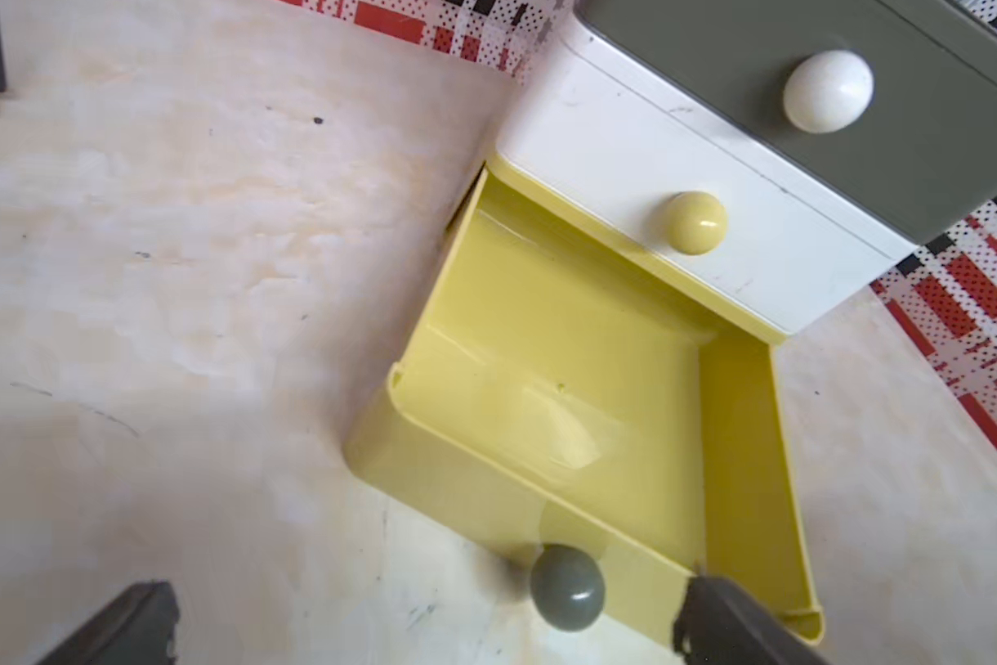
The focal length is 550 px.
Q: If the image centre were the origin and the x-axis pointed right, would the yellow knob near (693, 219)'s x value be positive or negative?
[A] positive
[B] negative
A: A
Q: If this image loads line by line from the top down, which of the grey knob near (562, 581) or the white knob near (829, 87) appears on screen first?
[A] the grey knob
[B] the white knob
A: B
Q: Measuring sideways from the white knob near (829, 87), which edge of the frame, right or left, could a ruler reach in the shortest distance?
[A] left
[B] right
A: B
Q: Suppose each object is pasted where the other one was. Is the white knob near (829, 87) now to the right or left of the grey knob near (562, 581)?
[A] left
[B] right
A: A
